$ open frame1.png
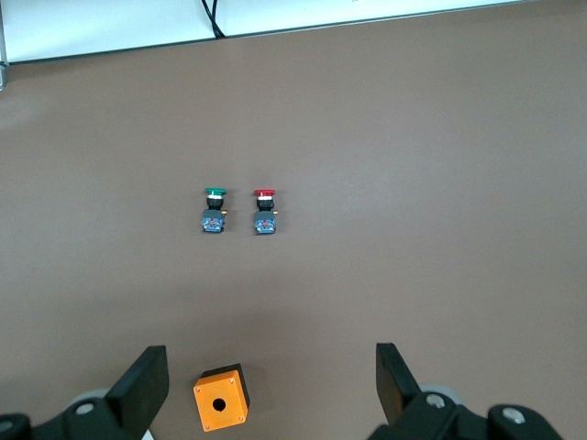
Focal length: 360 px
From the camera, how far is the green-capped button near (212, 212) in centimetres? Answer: 62.3
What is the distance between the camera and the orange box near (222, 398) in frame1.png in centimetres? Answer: 58.8
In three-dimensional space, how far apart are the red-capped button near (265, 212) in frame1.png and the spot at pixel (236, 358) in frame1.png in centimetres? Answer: 27.7
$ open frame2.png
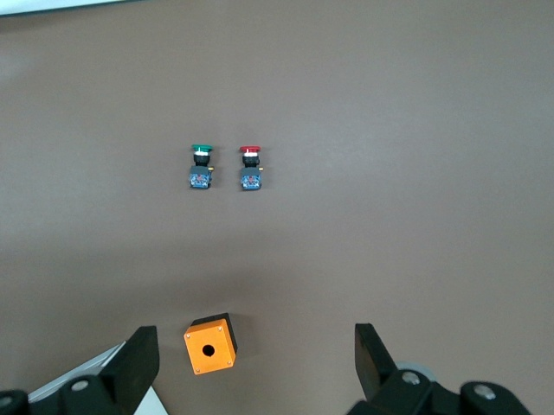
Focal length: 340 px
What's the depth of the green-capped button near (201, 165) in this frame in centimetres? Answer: 60.8
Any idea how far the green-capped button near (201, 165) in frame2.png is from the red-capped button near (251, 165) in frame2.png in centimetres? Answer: 9.1
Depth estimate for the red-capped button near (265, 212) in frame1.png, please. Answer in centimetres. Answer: 62.5
